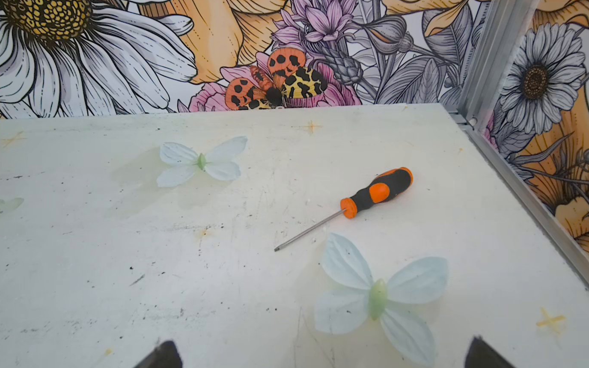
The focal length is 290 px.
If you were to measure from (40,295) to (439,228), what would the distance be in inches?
12.97

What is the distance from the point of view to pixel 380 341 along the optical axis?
0.619 ft

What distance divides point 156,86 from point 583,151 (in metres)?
0.53

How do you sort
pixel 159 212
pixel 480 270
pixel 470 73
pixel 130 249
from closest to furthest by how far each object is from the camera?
pixel 480 270, pixel 130 249, pixel 159 212, pixel 470 73

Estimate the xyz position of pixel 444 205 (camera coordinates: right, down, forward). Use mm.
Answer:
(150, 20, 272)

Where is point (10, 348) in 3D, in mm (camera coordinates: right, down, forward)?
(-189, 103, 210)

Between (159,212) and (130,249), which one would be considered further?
(159,212)

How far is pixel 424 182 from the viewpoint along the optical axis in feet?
0.97

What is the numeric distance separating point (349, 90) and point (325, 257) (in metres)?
0.28

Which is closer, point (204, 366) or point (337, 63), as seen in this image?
point (204, 366)

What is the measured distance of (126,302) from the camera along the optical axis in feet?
0.74

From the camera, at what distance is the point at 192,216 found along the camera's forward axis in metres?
0.28

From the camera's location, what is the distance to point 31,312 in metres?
0.23

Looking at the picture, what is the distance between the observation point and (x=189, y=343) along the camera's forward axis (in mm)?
201

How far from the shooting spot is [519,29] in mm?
339

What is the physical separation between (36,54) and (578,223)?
0.67 m

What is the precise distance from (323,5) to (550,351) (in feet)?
1.29

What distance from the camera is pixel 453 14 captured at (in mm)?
366

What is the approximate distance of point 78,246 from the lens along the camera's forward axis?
0.884 ft

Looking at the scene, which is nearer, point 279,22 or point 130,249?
point 130,249

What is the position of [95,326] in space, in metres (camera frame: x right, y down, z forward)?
(-0.138, 0.094, 0.215)

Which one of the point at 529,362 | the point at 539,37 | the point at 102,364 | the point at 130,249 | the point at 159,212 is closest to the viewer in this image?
the point at 529,362

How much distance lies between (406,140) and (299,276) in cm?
22.0
